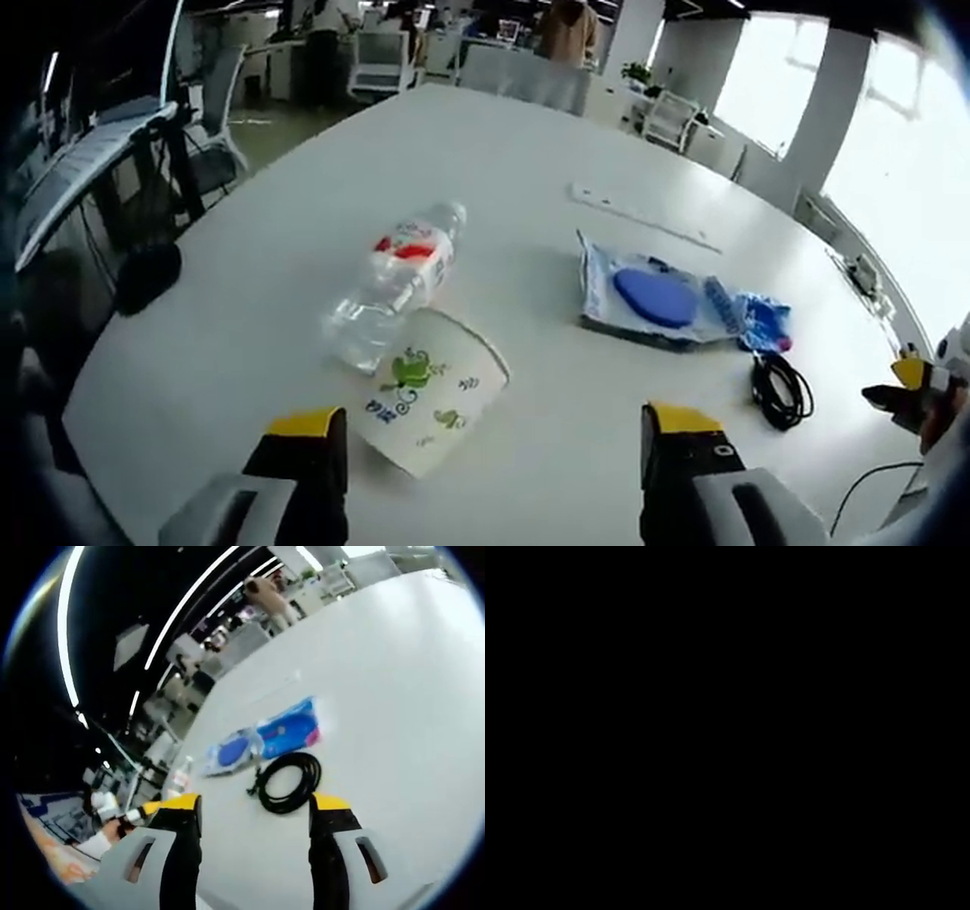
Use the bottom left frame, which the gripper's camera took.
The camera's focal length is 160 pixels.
Relative to the camera, the blue plastic packet at pixel (265, 739) sits at a depth of 0.33m.
Between the spot at (253, 828) and the spot at (160, 637), the lens is nearest to the spot at (253, 828).
In this image, the depth of the spot at (294, 844) is roughly 0.17m.
The distance from the camera to the spot at (120, 734) comes out to 3.59m.
In camera coordinates, the spot at (271, 766) has a depth of 0.27m.
The spot at (192, 677) has a depth from the camera of 3.48m.
The scene depth at the spot at (293, 614) is 2.25m.
